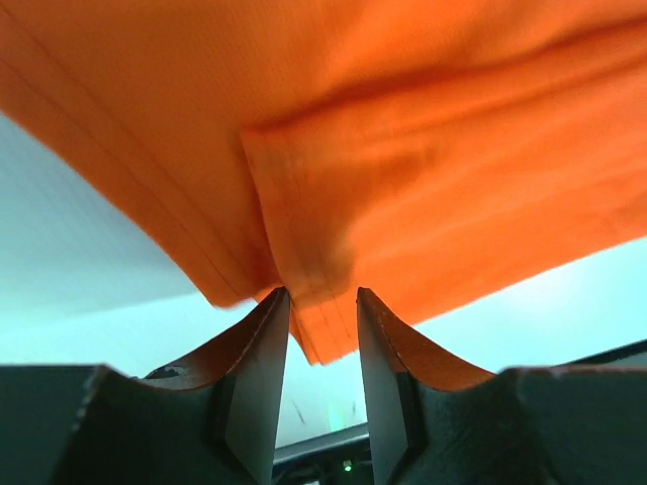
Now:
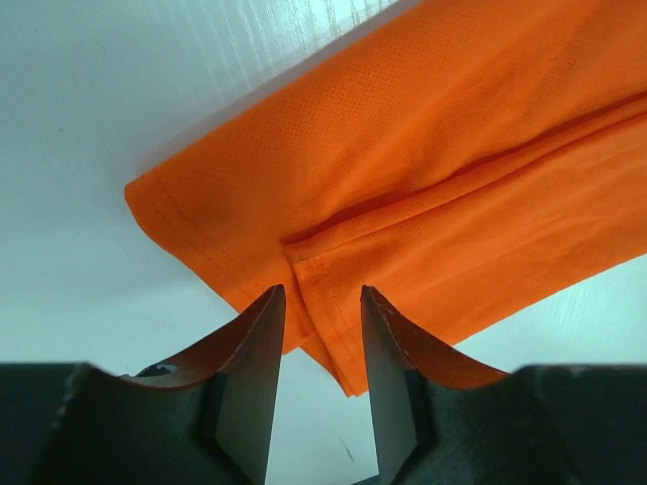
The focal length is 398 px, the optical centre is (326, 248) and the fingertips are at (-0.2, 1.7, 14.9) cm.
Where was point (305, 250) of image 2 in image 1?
[280, 146]
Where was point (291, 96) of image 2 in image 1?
out of view
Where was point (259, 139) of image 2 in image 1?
out of view
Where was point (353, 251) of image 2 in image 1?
[360, 158]
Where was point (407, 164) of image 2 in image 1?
[473, 15]
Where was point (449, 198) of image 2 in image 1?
[532, 88]
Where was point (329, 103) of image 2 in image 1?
out of view
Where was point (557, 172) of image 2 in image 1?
out of view
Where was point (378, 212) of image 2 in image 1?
[414, 93]
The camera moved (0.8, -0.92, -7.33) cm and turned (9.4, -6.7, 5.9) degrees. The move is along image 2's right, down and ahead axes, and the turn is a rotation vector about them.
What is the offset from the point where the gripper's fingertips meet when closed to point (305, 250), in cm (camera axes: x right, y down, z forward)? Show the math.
Match in image 1: (280, 146)
Lens distortion: small
With the camera's turn undone = (280, 146) rotated by (-9.4, 6.7, -5.9) degrees = (321, 217)
Parallax in y = 217 - 250 = -33 px
Pixels from centre = 217 - 248 = -31 px
Depth = (focal length * move down - pixels from centre * move ahead) / parallax = (398 * (-0.92) - (-31) * (-7.33)) / (-33) = (-366.16 - 227.23) / (-33) = -593.39 / (-33) = 18.0 cm
Right of the camera = (x - centre x) * depth / focal length = (305 - 326) * 18.0 / 398 = -0.9 cm
Down from the camera = (y - centre y) * depth / focal length = (250 - 248) * 18.0 / 398 = 0.1 cm
Offset = (right, down, depth) - fingertips = (-0.9, 0.1, 18.0) - (-0.2, 1.7, 14.9) = (-0.7, -1.6, 3.1) cm
Between the fingers? no
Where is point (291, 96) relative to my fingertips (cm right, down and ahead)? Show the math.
Match in image 1: out of view, so can't triangulate
Depth ≈ 13.9 cm
Right of the camera = (x - centre x) * depth / focal length = (291 - 326) * 13.9 / 398 = -1.2 cm
Down from the camera = (y - centre y) * depth / focal length = (96 - 248) * 13.9 / 398 = -5.3 cm
Offset = (right, down, depth) - fingertips = (-1.2, -5.3, 13.9) - (-0.2, 1.7, 14.9) = (-1.0, -7.0, -1.0) cm
Between the fingers? no
